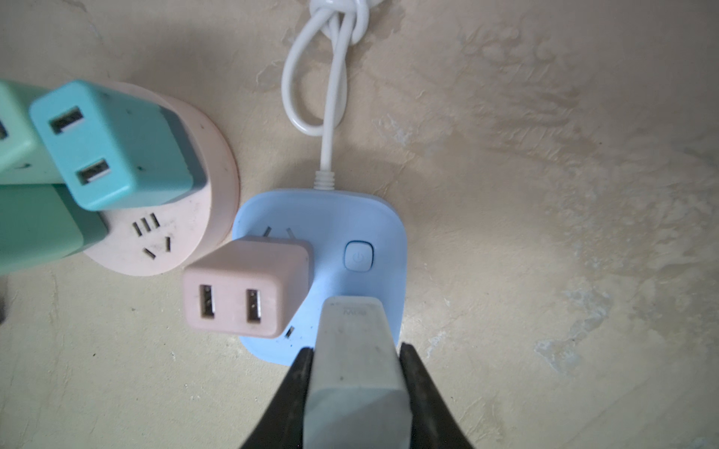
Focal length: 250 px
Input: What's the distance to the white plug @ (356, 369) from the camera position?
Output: 0.075 m
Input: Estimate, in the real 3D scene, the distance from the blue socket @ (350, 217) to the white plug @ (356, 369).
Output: 0.071 m
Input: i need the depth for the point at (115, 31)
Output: 0.155 m
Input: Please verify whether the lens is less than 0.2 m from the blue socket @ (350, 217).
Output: yes
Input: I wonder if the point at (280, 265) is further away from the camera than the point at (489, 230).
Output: no
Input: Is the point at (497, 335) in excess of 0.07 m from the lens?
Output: yes
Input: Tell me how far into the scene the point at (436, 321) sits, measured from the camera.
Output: 0.170 m
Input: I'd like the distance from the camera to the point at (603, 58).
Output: 0.138 m
